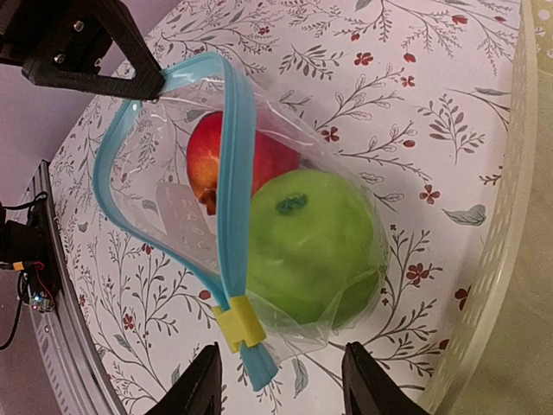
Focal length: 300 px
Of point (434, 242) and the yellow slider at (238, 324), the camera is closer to the yellow slider at (238, 324).
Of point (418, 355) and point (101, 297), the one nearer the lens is point (418, 355).
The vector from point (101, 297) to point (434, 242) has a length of 30.4 cm.
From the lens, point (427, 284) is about 15.3 cm away.
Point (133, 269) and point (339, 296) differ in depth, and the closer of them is point (339, 296).
